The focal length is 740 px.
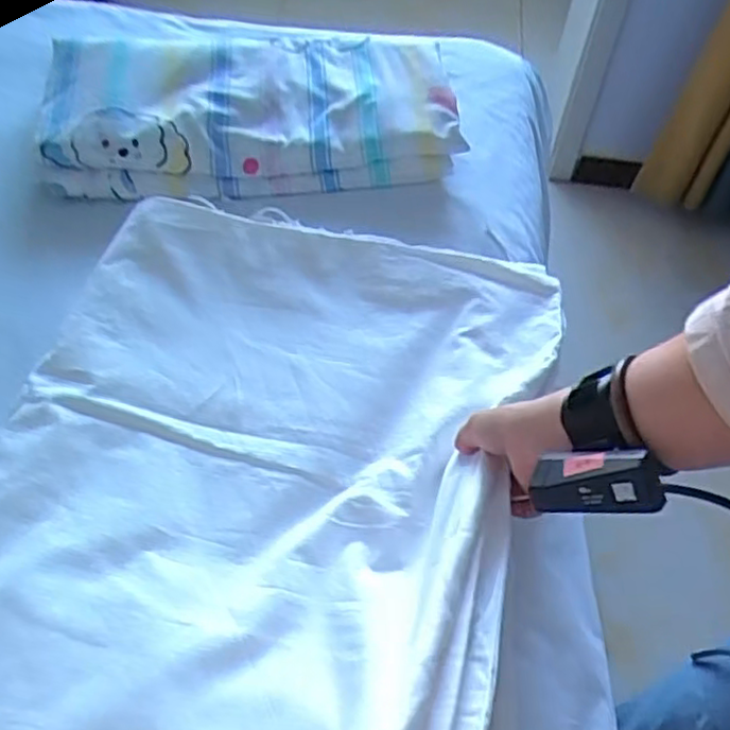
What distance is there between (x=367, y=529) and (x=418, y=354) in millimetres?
189

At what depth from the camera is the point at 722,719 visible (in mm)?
534

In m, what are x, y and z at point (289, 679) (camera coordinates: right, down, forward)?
(-0.051, 0.212, 0.501)

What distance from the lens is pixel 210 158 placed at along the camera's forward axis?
0.834 m

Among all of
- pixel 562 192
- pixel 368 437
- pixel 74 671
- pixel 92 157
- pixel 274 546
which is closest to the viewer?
pixel 74 671

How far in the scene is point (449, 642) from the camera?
0.417 metres

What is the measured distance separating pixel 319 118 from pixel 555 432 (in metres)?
0.547

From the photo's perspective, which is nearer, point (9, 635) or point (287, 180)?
point (9, 635)

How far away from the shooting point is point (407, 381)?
683mm

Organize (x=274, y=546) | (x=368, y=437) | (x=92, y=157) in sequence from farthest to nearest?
(x=92, y=157), (x=368, y=437), (x=274, y=546)

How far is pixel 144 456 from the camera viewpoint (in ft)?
2.002

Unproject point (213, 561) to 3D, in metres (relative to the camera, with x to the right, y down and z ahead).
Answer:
(-0.114, 0.149, 0.560)

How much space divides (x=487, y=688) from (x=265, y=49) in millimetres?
793

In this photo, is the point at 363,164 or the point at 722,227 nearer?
the point at 363,164

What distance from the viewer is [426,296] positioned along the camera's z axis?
738mm

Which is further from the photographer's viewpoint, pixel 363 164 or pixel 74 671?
pixel 363 164

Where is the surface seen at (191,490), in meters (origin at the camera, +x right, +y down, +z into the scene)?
(-0.140, 0.101, 0.597)

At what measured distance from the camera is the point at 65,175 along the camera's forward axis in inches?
32.02

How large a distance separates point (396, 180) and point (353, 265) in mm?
155

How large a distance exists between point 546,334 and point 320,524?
28.5cm

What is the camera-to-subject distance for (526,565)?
60.0 cm

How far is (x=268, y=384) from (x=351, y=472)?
0.113m

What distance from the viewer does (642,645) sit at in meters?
1.212
